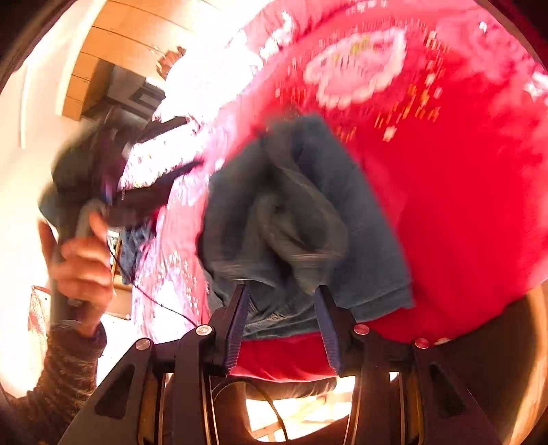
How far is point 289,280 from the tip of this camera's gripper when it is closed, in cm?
5.2

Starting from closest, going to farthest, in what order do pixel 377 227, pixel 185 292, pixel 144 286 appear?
1. pixel 377 227
2. pixel 185 292
3. pixel 144 286

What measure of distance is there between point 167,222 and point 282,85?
22.12 inches

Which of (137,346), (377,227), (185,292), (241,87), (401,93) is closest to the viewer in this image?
(137,346)

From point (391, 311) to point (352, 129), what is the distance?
200 mm

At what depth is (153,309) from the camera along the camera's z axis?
0.532 meters

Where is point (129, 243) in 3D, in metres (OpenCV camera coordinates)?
(-0.667, 0.032, 0.767)

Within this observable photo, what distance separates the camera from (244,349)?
250mm

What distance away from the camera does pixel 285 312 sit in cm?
18.2

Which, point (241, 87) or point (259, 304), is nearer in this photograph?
point (259, 304)

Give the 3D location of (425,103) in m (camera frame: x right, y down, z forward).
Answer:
(0.156, -0.141, 0.150)

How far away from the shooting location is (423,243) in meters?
0.136

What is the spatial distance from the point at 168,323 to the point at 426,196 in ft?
1.767

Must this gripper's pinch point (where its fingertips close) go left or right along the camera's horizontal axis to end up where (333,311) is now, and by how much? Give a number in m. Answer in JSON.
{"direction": "right", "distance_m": 0.024}

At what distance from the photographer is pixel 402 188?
15.9cm

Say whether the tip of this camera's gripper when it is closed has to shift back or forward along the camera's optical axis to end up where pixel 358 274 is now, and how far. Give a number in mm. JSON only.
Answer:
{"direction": "forward", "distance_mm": 26}

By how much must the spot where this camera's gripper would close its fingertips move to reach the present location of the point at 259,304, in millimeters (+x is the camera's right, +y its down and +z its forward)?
(-20, 28, 63)

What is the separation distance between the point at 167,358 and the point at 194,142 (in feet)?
2.753

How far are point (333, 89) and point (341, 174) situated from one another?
185mm

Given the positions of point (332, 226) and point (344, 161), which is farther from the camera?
point (344, 161)

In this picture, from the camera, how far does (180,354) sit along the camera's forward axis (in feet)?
0.204

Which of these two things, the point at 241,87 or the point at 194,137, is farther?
the point at 194,137

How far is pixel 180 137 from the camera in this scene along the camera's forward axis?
0.721 m

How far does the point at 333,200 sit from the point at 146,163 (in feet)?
3.336

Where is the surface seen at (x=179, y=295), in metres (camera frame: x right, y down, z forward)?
(-0.217, 0.130, 0.409)

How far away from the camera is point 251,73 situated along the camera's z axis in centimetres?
52.3

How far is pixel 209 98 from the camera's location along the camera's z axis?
587 mm
